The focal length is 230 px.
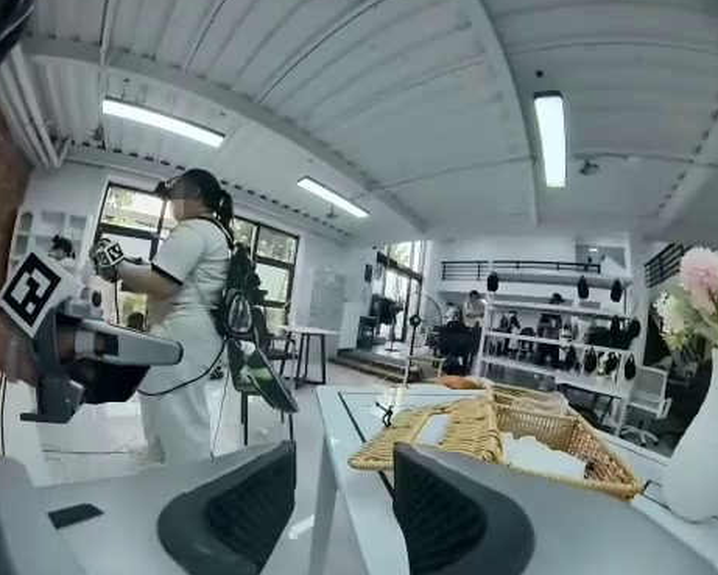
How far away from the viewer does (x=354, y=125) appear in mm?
2282

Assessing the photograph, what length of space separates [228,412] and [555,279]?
4.173 metres

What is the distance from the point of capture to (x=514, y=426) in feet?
0.842

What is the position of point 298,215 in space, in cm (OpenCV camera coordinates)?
(-115.1, -140.9, 446.4)

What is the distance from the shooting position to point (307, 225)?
461.7cm

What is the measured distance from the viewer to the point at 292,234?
4773mm

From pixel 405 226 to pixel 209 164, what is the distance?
3399 millimetres

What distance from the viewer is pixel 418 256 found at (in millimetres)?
5485

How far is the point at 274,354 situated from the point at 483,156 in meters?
3.228

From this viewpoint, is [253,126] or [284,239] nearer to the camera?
[253,126]

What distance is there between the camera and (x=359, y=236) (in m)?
5.136

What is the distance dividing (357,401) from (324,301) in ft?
13.610

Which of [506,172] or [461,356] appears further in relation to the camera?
[461,356]

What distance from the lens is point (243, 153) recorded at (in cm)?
273.8

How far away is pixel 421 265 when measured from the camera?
18.101 ft

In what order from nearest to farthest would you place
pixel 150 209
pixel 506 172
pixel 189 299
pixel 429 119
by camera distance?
pixel 189 299 < pixel 429 119 < pixel 506 172 < pixel 150 209

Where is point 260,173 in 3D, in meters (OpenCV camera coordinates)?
(-1.398, -1.714, 3.212)

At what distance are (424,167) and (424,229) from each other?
5.325 ft

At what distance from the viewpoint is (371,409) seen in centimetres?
43.8

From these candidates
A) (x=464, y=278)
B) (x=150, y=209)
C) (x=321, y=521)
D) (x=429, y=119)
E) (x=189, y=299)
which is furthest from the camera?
(x=464, y=278)

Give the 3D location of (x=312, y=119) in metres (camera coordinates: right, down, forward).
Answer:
(-0.443, -1.746, 2.205)

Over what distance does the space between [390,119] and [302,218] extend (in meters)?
2.789

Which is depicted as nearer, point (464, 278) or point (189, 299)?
point (189, 299)
